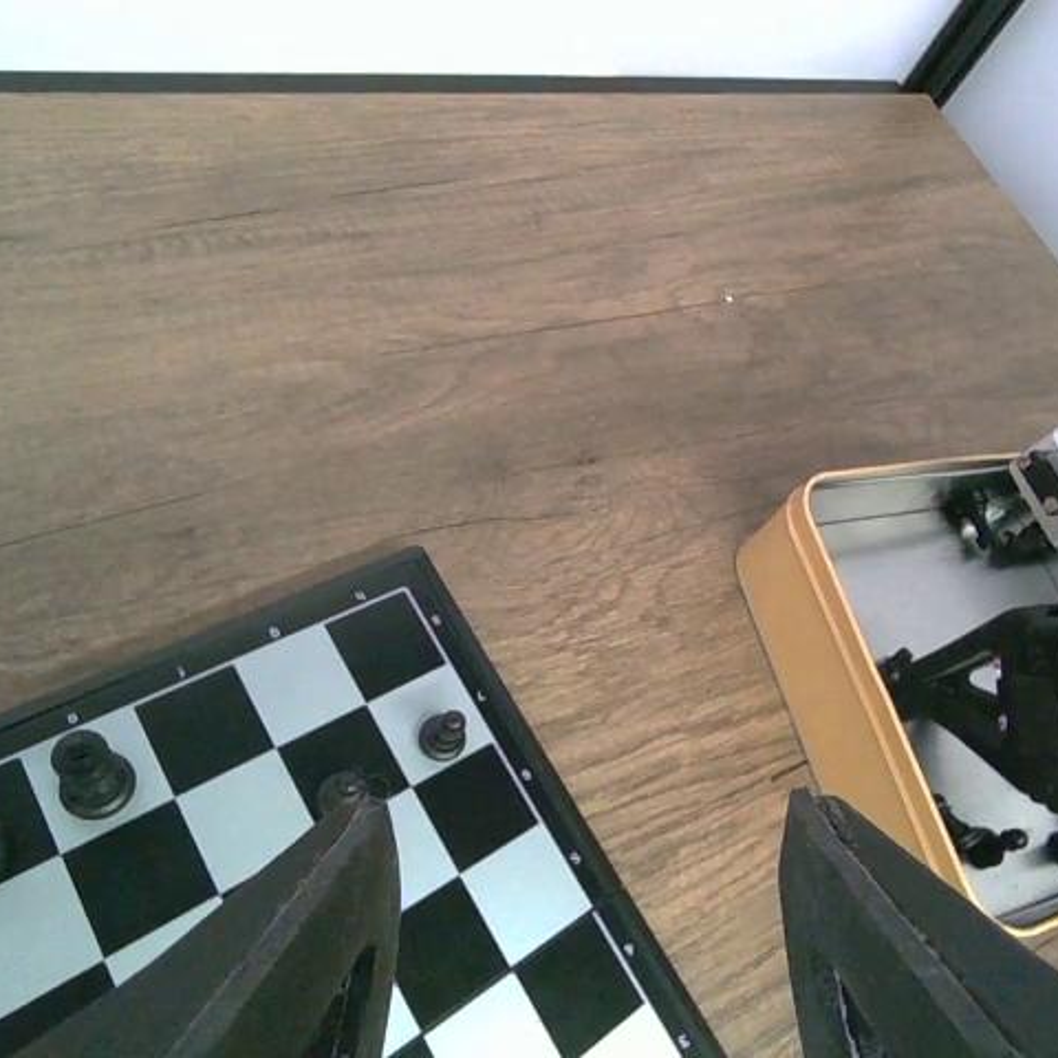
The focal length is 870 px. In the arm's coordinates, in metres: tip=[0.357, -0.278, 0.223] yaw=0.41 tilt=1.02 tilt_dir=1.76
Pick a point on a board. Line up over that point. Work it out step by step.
Board: pixel (530, 957)
Going straight down, the gripper lands at: (362, 986)
Offset right in the picture ≈ 0.048 m
Offset up in the picture ≈ 0.008 m
Picture right, in the arm's axes = (cos(yaw), sin(yaw)) = (cos(0.41), sin(0.41)) = (0.917, 0.399)
Picture up, in the arm's axes = (-sin(yaw), cos(yaw)) = (-0.399, 0.917)
Move = offset right × picture right + offset up × picture up = 0.048 × (0.917, 0.399) + 0.008 × (-0.399, 0.917) = (0.041, 0.026) m
New position = tip + move = (0.357, -0.278) + (0.041, 0.026) = (0.398, -0.252) m
Length of the move = √(0.041² + 0.026²) = 0.049 m
Lined up already (within 0.02 m)? 0.049 ≥ 0.02, so no
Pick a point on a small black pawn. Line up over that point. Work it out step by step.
Small black pawn: pixel (95, 776)
Going straight down, the gripper lands at: (362, 986)
Offset right in the picture ≈ -0.081 m
Offset up in the picture ≈ 0.045 m
Picture right, in the arm's axes = (cos(yaw), sin(yaw)) = (cos(0.41), sin(0.41)) = (0.917, 0.399)
Picture up, in the arm's axes = (-sin(yaw), cos(yaw)) = (-0.399, 0.917)
Move = offset right × picture right + offset up × picture up = -0.081 × (0.917, 0.399) + 0.045 × (-0.399, 0.917) = (-0.092, 0.009) m
New position = tip + move = (0.357, -0.278) + (-0.092, 0.009) = (0.265, -0.269) m
Length of the move = √((-0.092)² + 0.009²) = 0.092 m
Lined up already (within 0.02 m)? 0.092 ≥ 0.02, so no
